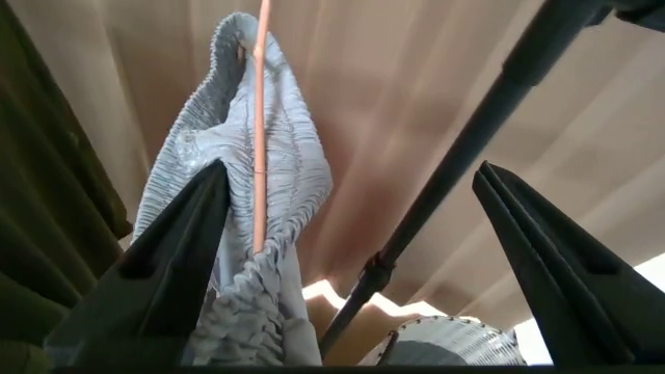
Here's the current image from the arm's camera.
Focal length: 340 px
Question: Depth to point (183, 41), please. [inches]
Answer: 18.0 inches

Question: Measure how far point (89, 45) and point (610, 84) are from each other. [inches]
Answer: 30.5 inches

Question: Is the gap between the camera and point (408, 197) smaller than 68 inches? Return a boolean.
Answer: true

Question: Estimate the distance from the camera to point (463, 246). [inches]
Answer: 36.3 inches

Question: How far away does point (431, 81) sit from the point where this was shot in inches?
Answer: 20.1 inches

Question: Straight-line distance, point (463, 246) to point (431, 81) in inches?
Answer: 22.1 inches

Question: What distance separates point (89, 45) from the camera in inches?
Answer: 18.4 inches

